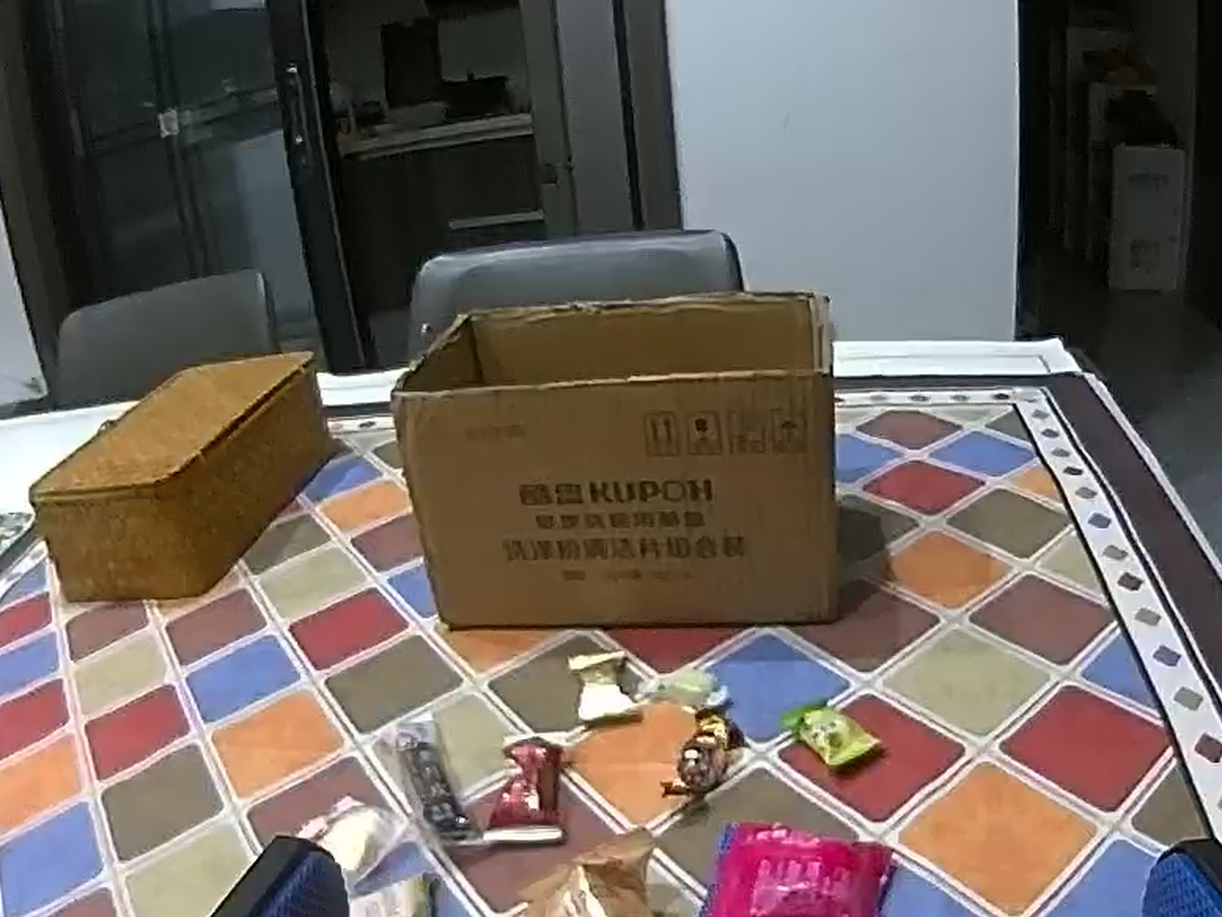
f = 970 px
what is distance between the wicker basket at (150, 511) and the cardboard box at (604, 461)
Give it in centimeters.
35.1 cm
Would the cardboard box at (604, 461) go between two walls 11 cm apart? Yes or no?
no
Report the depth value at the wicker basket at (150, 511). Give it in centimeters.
58.1 cm
